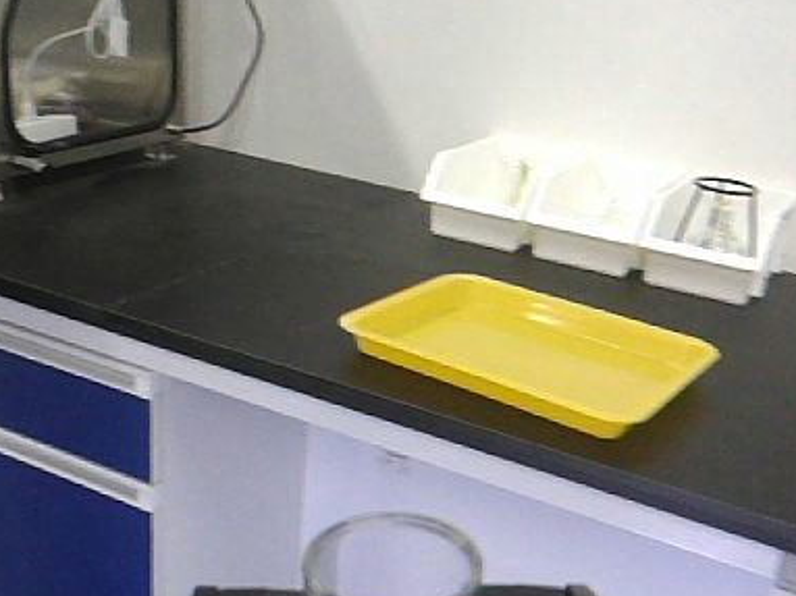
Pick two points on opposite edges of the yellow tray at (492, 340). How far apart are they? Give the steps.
Actual span ≈ 33.9 cm
Endpoints: (368, 304), (675, 395)
Span in pixels = √((675 - 368)² + (395 - 304)²) = 320 px
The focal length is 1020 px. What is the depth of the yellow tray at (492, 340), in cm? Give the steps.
Distance from the camera = focal length × actual span / span in pixels = 1020 × 33.9 / 320 = 108.1 cm
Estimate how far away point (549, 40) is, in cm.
155.2
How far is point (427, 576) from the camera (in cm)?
11.7
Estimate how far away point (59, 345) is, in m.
1.21
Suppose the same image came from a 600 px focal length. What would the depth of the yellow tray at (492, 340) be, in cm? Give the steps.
Distance from the camera = focal length × actual span / span in pixels = 600 × 33.9 / 320 = 63.6 cm
